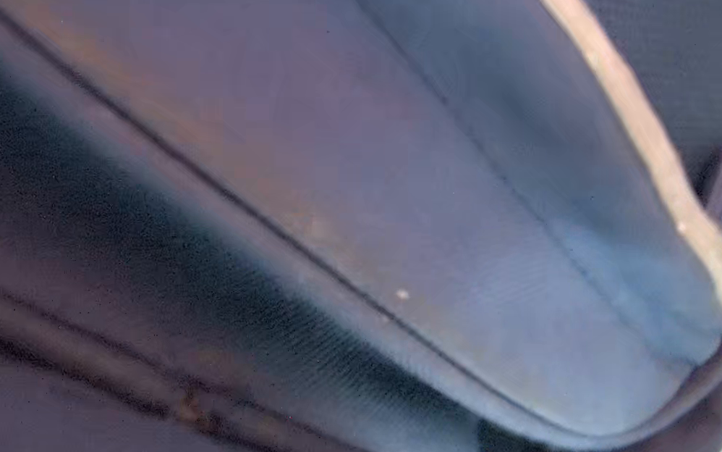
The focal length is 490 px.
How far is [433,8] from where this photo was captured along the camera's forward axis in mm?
58

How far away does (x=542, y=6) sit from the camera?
5.8cm

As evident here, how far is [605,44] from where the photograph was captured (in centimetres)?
6.3

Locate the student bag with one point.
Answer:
[291, 121]

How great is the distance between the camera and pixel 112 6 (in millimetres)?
51

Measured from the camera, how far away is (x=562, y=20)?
60 mm

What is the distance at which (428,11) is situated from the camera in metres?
0.058

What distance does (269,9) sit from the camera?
5.4cm

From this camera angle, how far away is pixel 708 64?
8.6cm
